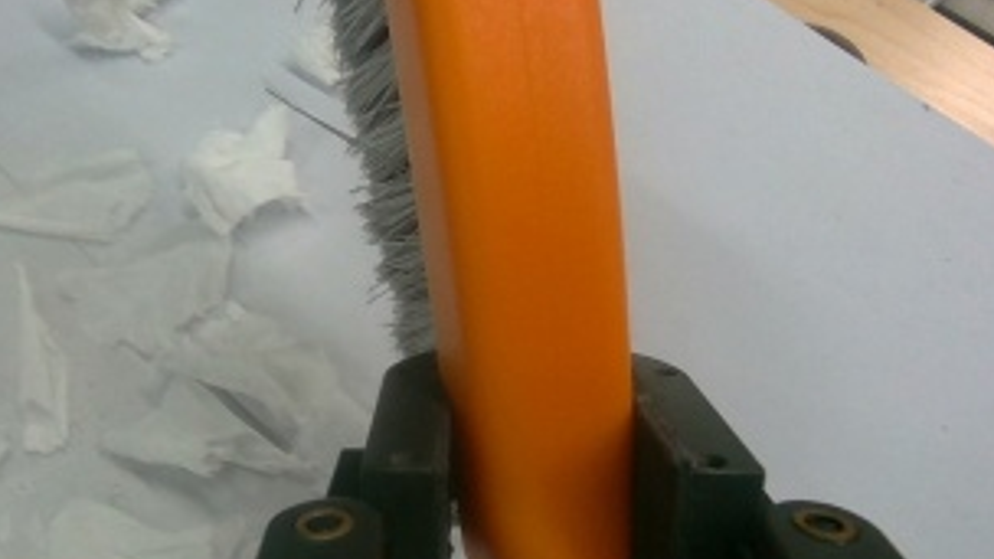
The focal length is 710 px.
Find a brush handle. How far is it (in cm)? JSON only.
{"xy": [498, 37], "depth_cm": 7.6}
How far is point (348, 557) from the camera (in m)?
0.066
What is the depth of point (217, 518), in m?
0.196
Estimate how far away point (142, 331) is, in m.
0.218
